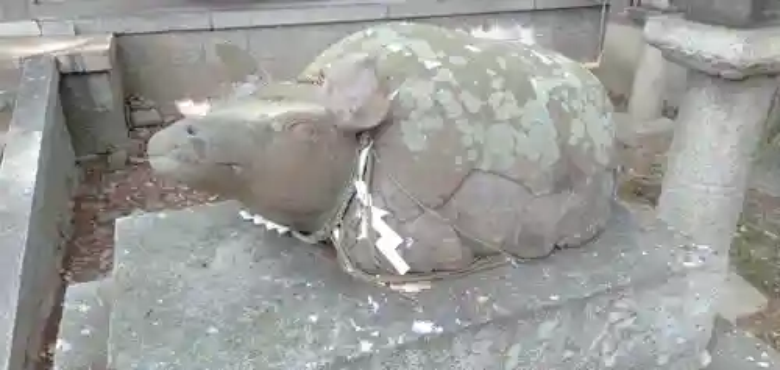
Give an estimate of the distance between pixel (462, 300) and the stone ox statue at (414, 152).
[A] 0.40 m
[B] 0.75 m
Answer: A
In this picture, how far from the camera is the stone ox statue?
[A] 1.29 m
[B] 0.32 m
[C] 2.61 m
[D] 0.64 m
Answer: C
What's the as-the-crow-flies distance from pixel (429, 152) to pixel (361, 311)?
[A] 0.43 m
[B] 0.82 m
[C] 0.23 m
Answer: A
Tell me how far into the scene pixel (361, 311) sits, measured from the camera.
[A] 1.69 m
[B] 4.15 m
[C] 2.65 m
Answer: C
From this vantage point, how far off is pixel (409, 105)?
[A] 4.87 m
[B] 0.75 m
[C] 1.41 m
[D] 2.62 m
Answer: D
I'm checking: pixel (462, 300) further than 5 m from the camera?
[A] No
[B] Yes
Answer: A
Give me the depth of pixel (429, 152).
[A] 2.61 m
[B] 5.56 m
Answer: A
